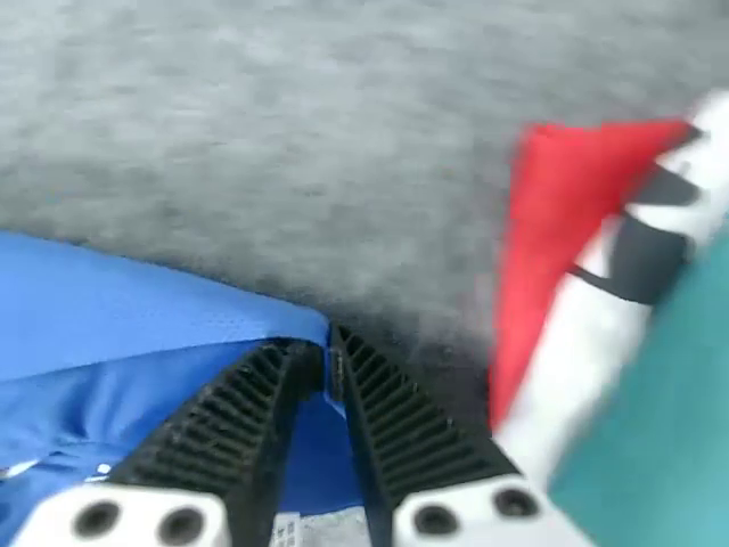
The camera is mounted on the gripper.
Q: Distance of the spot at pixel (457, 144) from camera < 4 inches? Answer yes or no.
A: no
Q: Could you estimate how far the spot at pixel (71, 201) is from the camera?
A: 6.2 inches
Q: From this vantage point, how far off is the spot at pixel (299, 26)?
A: 5.5 inches
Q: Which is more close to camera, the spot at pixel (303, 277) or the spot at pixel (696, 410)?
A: the spot at pixel (696, 410)
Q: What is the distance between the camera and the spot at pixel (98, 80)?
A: 5.8 inches
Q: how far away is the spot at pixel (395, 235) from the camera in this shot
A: 6.2 inches
